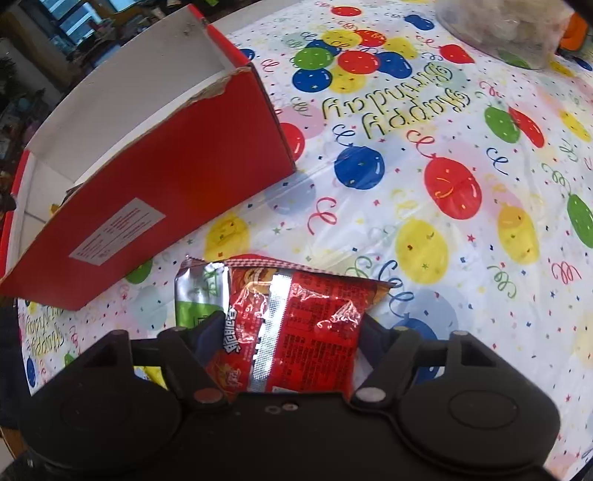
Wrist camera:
In the real scene, the spot at pixel <237, 382> and the spot at pixel <265, 151> are separated by 14 centimeters, point to point.
In the real scene, the spot at pixel <465, 88> and the spot at pixel <303, 248> are separated by 23 centimeters, point to point.
In the real scene, the spot at pixel <161, 252> and the spot at pixel <116, 47> are separated by 428 centimeters, point to point.
